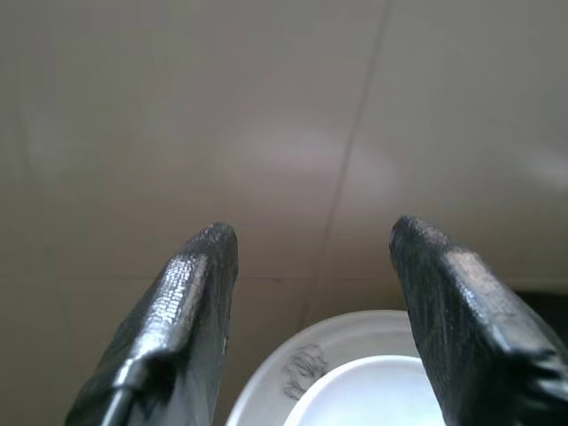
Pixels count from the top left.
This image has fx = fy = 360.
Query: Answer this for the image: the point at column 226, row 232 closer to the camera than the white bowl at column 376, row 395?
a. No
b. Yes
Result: b
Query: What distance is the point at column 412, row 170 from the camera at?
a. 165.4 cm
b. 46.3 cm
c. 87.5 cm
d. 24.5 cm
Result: d
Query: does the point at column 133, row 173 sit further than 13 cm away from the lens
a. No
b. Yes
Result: b
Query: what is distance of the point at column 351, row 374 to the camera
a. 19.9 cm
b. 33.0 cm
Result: a
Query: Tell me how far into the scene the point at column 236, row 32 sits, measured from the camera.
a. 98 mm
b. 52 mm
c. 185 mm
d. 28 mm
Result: c
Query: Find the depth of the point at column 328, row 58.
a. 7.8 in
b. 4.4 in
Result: a
